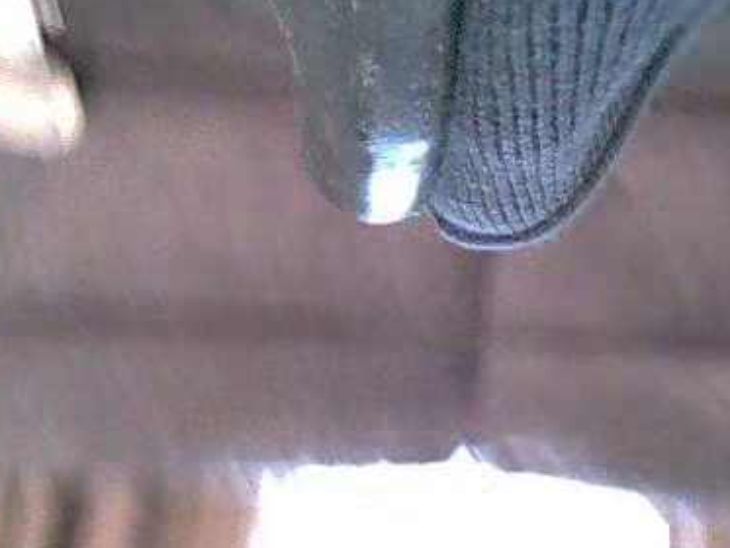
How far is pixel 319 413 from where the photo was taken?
94.5cm

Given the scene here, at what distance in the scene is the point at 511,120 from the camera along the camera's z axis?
0.070 meters

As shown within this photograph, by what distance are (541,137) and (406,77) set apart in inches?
0.55

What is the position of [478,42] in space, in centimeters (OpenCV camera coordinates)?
(1.0, -2.0, 6.7)

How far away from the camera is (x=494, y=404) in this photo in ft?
3.096

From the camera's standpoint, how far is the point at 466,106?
0.070m

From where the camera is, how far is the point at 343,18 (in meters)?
0.068

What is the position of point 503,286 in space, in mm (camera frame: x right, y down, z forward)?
(166, 14, 930)

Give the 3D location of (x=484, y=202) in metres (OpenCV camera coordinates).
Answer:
(0.013, -0.008, 0.087)

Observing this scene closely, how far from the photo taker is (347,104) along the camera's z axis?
7.1cm

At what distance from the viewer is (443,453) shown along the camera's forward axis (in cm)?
97.5

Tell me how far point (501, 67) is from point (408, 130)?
0.41 inches

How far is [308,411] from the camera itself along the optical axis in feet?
3.098

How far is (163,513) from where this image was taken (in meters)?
1.193
